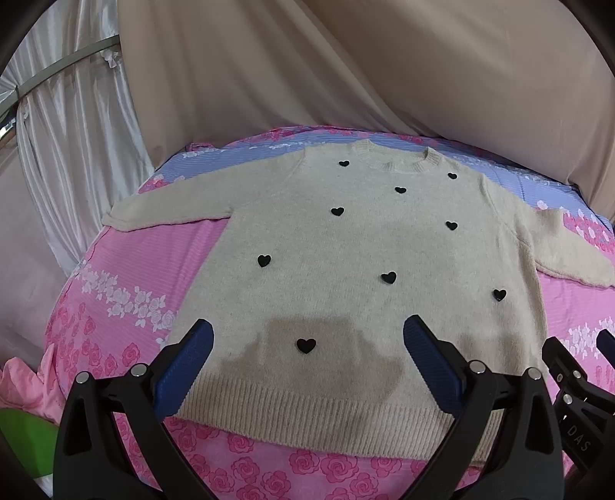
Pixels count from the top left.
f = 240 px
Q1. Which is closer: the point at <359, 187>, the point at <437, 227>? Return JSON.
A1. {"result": "point at <437, 227>"}

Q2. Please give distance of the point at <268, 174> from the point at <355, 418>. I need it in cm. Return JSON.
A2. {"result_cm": 40.3}

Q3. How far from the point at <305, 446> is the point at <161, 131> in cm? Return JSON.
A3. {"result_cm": 70.6}

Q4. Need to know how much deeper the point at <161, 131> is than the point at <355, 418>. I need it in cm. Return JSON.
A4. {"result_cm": 30.5}

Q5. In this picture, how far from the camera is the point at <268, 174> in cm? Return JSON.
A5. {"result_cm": 42.1}

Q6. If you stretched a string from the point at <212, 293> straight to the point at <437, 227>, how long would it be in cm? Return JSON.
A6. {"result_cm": 32.0}

